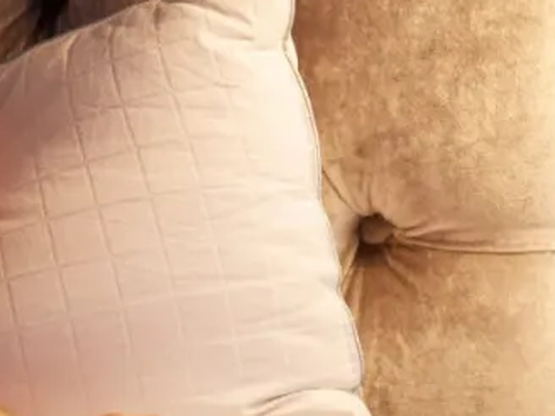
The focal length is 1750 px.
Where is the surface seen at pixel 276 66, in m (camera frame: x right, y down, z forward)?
(0.00, -0.11, 1.41)

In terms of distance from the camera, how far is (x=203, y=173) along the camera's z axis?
1.33 m

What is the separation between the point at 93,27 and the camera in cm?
142

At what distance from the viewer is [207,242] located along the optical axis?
4.28ft

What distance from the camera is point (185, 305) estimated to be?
4.19ft

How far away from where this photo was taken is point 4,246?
1.31 metres

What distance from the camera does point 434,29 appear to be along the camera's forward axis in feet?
4.91

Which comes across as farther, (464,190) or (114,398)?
(464,190)

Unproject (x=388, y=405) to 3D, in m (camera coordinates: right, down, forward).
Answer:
(0.09, 0.17, 1.50)

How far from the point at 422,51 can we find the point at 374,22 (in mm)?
47

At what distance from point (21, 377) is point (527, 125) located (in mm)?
489

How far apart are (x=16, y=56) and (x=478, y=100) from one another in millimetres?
387

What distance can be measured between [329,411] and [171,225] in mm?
181

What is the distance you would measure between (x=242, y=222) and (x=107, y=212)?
0.10 m

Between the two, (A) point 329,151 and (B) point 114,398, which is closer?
(B) point 114,398

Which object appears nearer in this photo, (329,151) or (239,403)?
(239,403)

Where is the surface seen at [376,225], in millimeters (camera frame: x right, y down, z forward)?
(87, 16, 1565)

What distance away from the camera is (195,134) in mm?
1347

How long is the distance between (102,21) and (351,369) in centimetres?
35

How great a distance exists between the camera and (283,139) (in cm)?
138

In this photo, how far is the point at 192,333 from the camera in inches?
50.1
